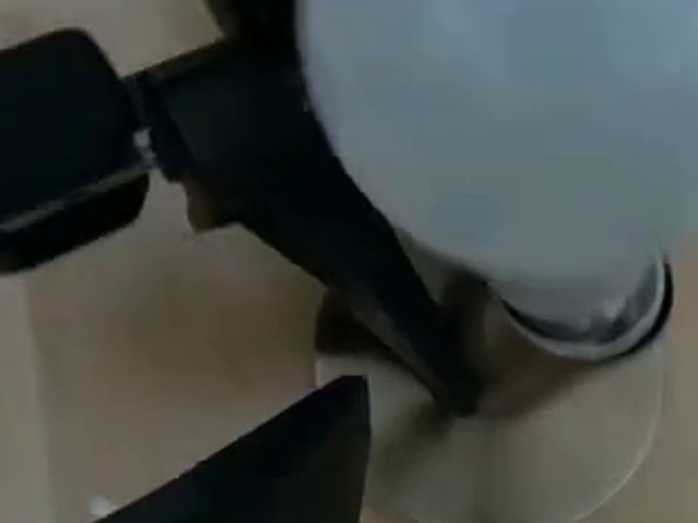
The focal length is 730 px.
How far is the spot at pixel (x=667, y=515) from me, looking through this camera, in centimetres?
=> 17.7 centimetres
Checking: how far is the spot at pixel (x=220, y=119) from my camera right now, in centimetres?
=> 13.6 centimetres
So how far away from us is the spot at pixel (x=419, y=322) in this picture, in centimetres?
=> 15.3 centimetres
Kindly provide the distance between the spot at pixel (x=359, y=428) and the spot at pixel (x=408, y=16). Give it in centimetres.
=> 5.1 centimetres
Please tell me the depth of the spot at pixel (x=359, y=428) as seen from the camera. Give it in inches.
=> 3.7 inches
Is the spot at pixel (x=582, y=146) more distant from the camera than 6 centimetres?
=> yes
